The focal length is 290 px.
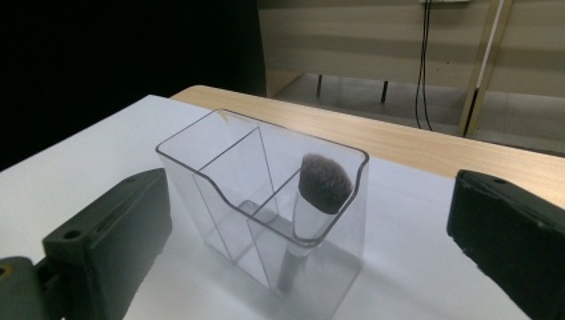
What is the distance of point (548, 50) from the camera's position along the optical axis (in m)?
1.014

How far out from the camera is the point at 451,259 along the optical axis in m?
0.203

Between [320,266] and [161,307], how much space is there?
0.445ft

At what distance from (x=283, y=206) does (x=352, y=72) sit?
1401 mm

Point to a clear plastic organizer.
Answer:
[227,180]

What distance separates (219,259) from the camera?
234 millimetres

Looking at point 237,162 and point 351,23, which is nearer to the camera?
point 237,162

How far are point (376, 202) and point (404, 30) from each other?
1198 mm

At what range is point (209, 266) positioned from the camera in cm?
23.0

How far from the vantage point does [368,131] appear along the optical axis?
382 millimetres

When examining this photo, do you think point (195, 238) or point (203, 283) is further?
point (195, 238)

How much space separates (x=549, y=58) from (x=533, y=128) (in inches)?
17.96

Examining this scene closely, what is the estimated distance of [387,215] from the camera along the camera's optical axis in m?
0.242

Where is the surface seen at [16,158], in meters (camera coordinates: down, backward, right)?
(-0.005, -0.700, -0.645)

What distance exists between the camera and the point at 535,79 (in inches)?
42.62

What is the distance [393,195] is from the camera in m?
0.258

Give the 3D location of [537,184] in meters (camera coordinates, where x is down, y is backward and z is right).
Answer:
(0.023, -0.270, 0.241)

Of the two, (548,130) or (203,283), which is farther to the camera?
(548,130)

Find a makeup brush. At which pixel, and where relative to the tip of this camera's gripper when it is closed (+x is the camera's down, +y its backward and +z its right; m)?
(313, 206), offset (0.009, 0.001, 0.003)
